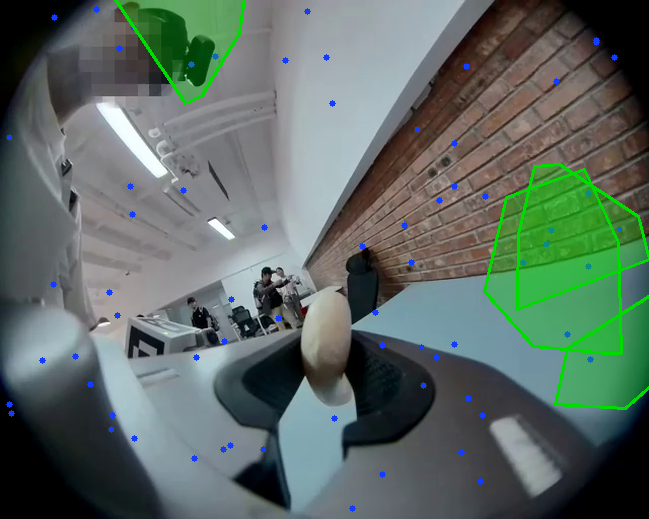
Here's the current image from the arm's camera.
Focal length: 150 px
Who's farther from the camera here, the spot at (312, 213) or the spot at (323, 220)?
The spot at (312, 213)
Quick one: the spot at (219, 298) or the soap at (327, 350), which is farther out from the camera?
The spot at (219, 298)
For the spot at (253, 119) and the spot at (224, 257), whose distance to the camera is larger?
The spot at (224, 257)
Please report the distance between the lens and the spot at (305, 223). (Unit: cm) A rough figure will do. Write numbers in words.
One hundred ninety-four centimetres
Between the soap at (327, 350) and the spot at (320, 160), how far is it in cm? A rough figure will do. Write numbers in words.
One hundred eleven centimetres
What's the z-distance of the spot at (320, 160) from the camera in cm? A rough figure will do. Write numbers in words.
Ninety-four centimetres
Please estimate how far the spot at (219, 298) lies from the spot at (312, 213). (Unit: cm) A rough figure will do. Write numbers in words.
Four hundred eighty-three centimetres
